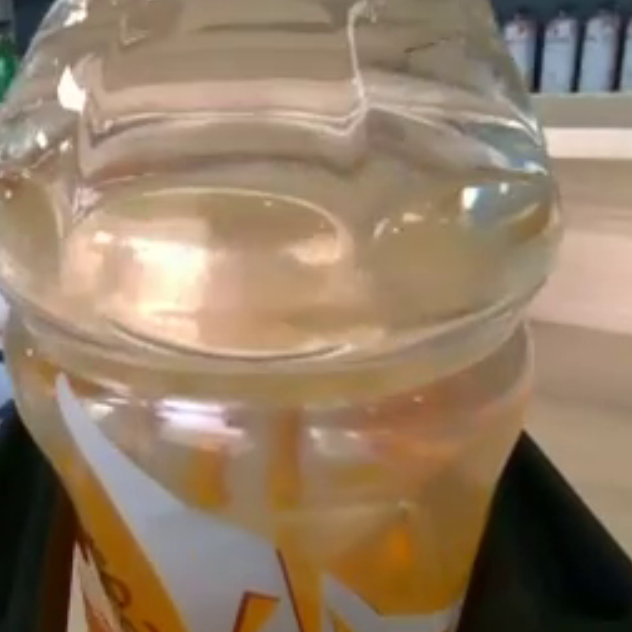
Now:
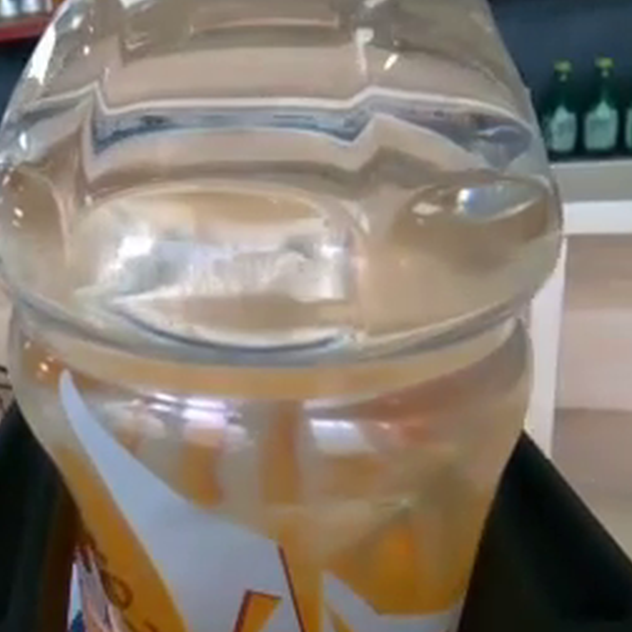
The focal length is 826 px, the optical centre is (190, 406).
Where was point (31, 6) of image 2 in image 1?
out of view
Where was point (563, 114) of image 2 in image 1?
out of view
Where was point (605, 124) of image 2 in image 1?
out of view
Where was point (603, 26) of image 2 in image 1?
out of view
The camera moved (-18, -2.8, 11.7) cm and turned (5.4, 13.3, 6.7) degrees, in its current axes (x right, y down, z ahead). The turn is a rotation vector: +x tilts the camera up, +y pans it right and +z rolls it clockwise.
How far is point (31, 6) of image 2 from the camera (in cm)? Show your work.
In image 1: out of view, so can't triangulate
Depth ~ 185.3 cm
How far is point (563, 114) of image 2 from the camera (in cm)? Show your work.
In image 1: out of view, so can't triangulate
Depth ~ 176.3 cm
